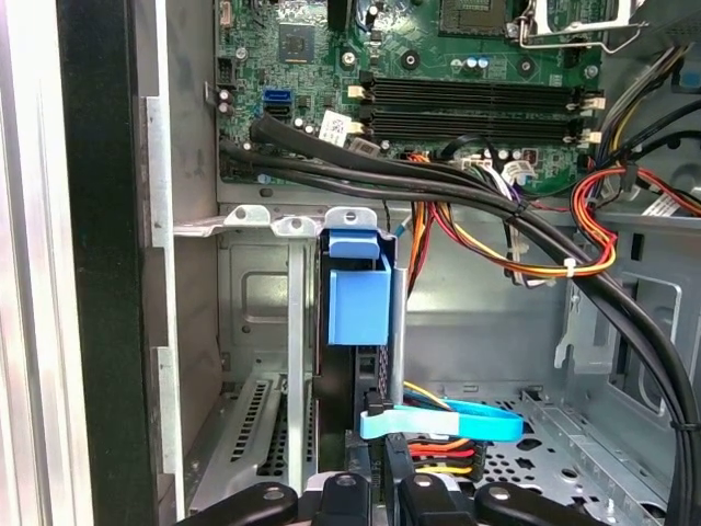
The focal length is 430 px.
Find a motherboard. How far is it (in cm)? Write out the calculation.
Position in the image: (427, 71)
Edges: (218, 46), (578, 104)
Size in the image = √((578 - 218)² + (104 - 46)²) = 365 px
True size ≈ 22.9 cm
Distance from the camera = focal length × true size / size in the image = 430 × 22.9 / 365 = 27.0 cm
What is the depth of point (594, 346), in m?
0.263
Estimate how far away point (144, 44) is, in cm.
12.2
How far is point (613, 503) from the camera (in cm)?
20.8
